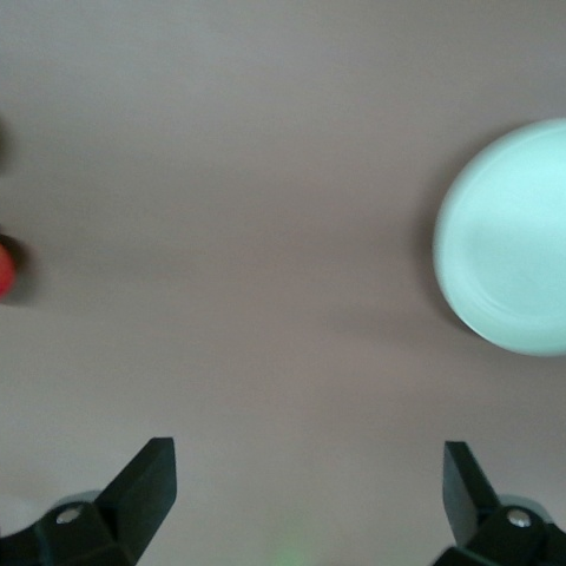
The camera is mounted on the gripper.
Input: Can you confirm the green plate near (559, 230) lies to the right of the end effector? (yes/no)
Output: Yes
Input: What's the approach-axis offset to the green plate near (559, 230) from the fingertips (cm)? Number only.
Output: 29
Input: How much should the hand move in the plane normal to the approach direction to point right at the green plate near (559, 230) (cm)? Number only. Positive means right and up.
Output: 23, 8
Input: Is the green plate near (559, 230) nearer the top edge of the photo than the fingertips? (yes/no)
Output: Yes
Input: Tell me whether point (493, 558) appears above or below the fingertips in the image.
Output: Below
